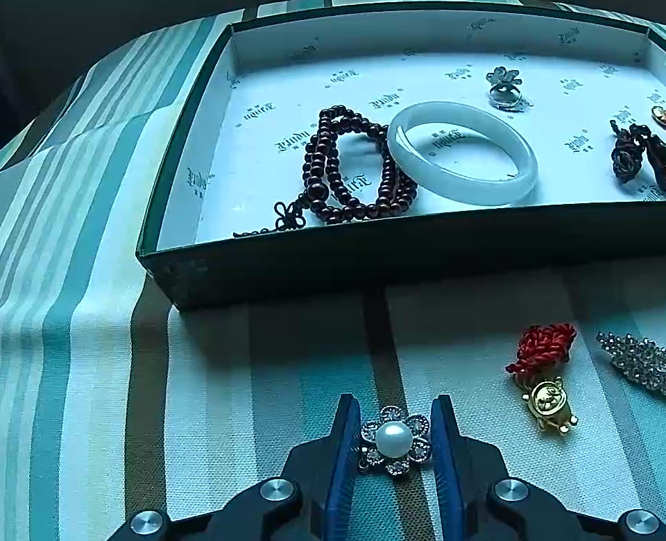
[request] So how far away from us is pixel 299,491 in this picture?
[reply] 7.7 cm.
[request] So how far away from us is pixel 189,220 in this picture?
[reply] 17.6 cm.
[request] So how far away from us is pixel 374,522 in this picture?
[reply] 10.7 cm.
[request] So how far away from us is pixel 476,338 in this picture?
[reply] 13.8 cm.
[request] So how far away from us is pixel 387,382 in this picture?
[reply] 13.3 cm.
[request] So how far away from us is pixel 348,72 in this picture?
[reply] 25.7 cm.
